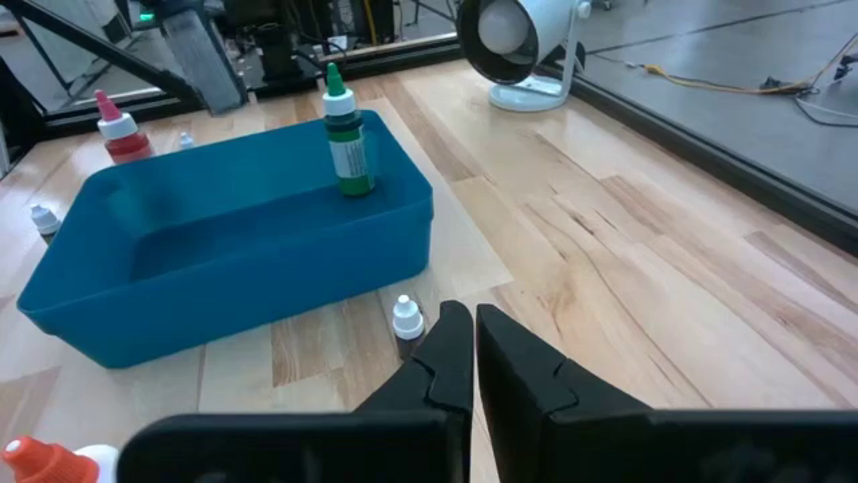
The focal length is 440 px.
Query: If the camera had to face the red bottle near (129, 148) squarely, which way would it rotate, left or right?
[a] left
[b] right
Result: a
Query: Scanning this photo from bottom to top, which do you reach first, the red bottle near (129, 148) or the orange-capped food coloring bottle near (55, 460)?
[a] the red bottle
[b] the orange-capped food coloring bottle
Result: b
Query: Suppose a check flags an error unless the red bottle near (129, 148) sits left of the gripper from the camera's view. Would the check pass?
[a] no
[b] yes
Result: b
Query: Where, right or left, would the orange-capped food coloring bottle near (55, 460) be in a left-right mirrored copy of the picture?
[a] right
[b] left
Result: a
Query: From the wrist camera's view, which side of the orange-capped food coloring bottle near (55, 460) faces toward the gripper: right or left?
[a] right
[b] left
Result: a
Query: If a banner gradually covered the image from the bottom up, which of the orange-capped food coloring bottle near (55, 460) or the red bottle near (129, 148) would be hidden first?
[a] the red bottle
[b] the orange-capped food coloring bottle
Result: b
